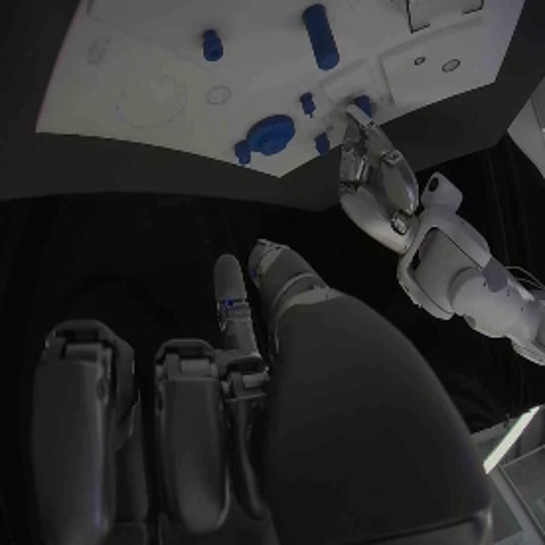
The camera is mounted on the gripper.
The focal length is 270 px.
<question>What is the Euclidean distance between the surface at (99,107) and the surface at (305,77)? Report lengths in centimeters.</question>
<answer>approx. 19.1 cm</answer>
<question>please estimate depth for the surface at (498,356)
Report lengths in centimeters.</question>
<answer>approx. 93.6 cm</answer>
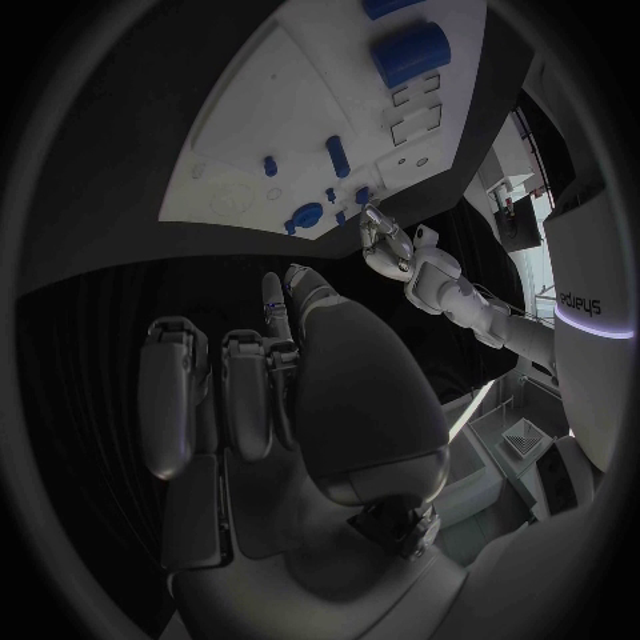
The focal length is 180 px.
<question>What is the Euclidean distance between the surface at (420,184) and the surface at (188,156)? Report lengths in centimeters.</question>
<answer>approx. 45.3 cm</answer>
<question>please estimate depth for the surface at (330,236)
Report lengths in centimeters.</question>
<answer>approx. 52.8 cm</answer>
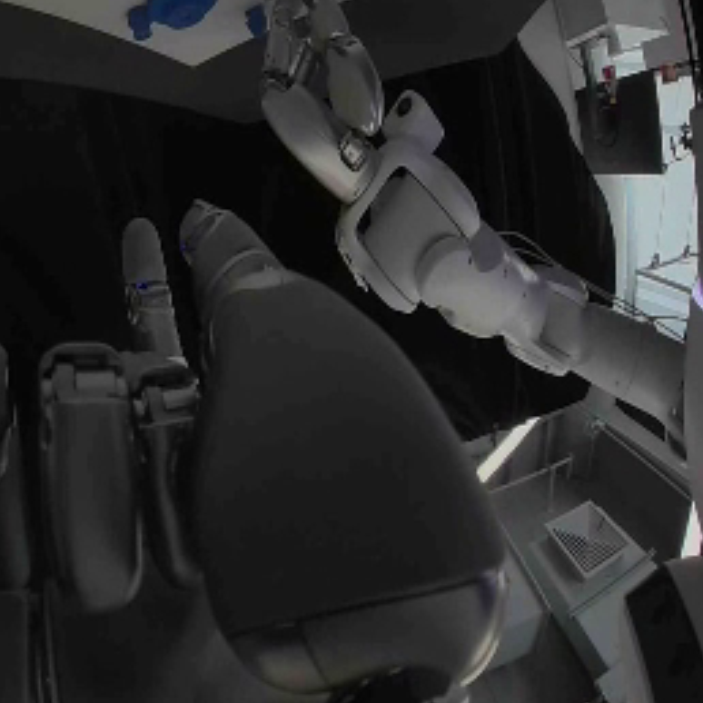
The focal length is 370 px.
<question>What is the Euclidean distance between the surface at (516,391) and the surface at (377,28)? Report lengths in centimeters.</question>
<answer>approx. 127.3 cm</answer>
<question>please estimate depth for the surface at (524,584)
Report lengths in centimeters.</question>
<answer>approx. 234.0 cm</answer>
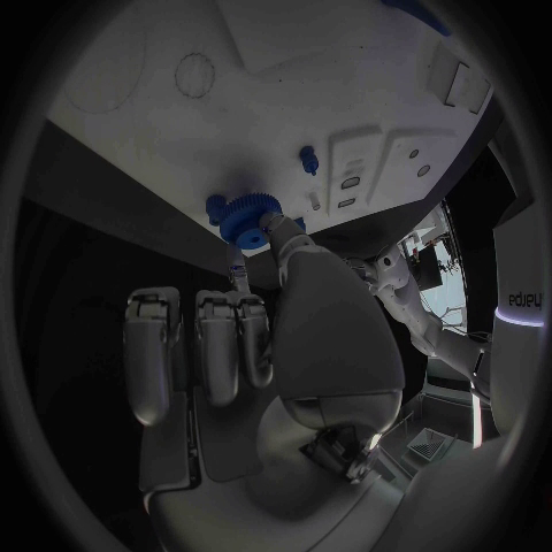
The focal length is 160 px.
<question>What is the Euclidean distance between the surface at (342,148) and the surface at (352,168)? Report lengths in centimeters.</question>
<answer>approx. 3.1 cm</answer>
<question>please estimate depth for the surface at (163,175)
Report lengths in centimeters.</question>
<answer>approx. 10.3 cm</answer>
